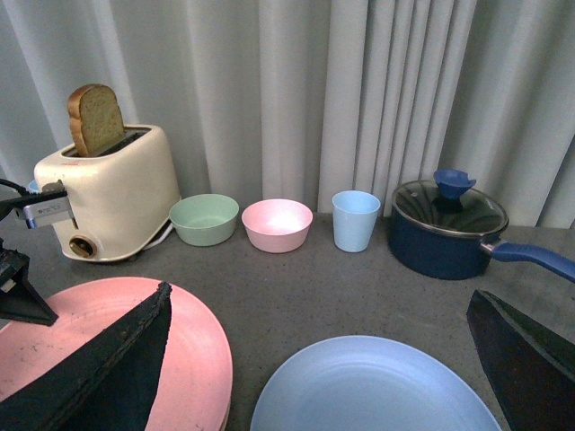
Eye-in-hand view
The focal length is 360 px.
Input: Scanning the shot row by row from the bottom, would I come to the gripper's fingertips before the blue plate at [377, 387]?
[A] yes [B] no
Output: B
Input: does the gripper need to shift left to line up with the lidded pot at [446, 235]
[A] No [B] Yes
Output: A
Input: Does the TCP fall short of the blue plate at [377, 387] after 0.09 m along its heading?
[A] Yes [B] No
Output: A
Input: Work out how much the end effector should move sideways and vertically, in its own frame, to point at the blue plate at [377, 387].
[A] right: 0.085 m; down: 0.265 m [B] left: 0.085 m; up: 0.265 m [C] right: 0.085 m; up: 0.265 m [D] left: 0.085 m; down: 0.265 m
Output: A
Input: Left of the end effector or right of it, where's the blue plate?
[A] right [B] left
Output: A
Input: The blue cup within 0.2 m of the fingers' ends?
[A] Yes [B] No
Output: B
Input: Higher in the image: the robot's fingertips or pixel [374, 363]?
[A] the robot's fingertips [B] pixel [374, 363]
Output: A
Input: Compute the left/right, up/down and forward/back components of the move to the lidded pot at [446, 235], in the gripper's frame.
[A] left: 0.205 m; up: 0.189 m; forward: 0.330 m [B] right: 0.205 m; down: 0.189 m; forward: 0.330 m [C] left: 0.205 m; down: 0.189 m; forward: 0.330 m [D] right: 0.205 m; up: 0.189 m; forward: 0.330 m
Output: B
